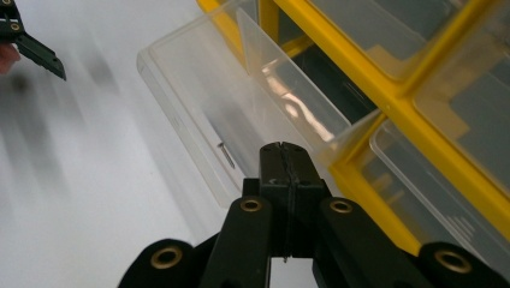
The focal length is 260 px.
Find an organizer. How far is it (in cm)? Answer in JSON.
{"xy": [236, 108], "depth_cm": 26.3}
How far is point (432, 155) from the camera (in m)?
0.117
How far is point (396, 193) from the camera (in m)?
0.176
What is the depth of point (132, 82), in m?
0.284
